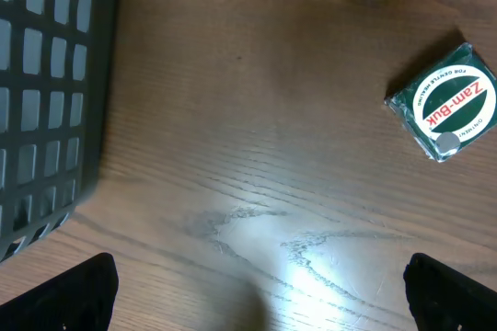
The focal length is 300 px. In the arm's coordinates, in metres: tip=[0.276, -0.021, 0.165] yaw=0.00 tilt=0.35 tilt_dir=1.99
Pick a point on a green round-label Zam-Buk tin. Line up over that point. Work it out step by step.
Green round-label Zam-Buk tin: pixel (455, 102)
Spot straight below the gripper: (285, 175)
Gap right in the picture ≈ 0.124 m
Gap up in the picture ≈ 0.063 m
Picture right, in the arm's axes = (cos(yaw), sin(yaw)) = (cos(0.00), sin(0.00)) = (1.000, 0.000)
Picture up, in the arm's axes = (-sin(yaw), cos(yaw)) = (0.000, 1.000)
Move = gap right · picture right + gap up · picture up = 0.124 · (1.000, 0.000) + 0.063 · (0.000, 1.000) = (0.124, 0.063) m
New position = tip + move = (0.276, -0.021) + (0.124, 0.063) = (0.400, 0.042) m
Distance to move = √(0.124² + 0.063²) = 0.139 m
Lined up already (within 0.02 m)? 0.139 ≥ 0.02, so no
